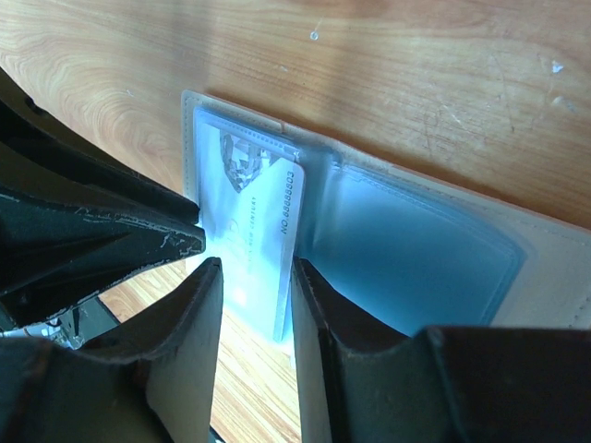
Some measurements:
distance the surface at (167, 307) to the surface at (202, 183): 9 centimetres
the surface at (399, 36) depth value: 11 centimetres
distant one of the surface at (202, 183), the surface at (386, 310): the surface at (202, 183)
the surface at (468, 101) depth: 11 centimetres
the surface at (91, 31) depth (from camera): 22 centimetres
